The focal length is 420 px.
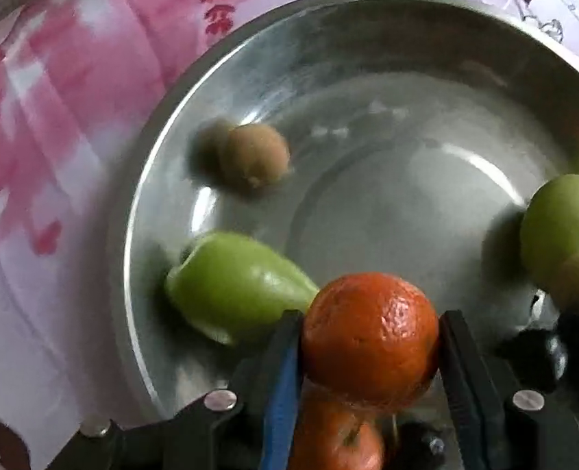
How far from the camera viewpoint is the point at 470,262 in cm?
16.7

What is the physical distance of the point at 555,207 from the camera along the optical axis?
0.14m

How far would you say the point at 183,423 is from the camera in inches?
3.02

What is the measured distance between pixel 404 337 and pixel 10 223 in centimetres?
17.0

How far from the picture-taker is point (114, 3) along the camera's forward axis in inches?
7.22

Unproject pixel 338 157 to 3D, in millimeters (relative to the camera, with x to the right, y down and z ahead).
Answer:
(20, -33, 175)

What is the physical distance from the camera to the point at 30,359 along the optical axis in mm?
152

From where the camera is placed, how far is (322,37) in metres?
0.17

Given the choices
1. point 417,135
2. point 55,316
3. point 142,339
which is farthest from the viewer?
point 417,135

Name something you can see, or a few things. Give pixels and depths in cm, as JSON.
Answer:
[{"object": "steel bowl", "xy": [303, 19], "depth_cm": 15.6}]

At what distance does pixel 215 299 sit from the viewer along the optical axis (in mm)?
132

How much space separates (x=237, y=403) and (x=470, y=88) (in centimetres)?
17.2

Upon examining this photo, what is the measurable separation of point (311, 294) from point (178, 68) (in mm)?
116

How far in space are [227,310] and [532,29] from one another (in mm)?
180

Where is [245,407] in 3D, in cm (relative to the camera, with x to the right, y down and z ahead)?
(-1.0, 3.6, 8.2)

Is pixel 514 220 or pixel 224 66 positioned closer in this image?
pixel 224 66

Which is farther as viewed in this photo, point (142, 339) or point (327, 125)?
point (327, 125)

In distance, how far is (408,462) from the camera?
0.14 metres
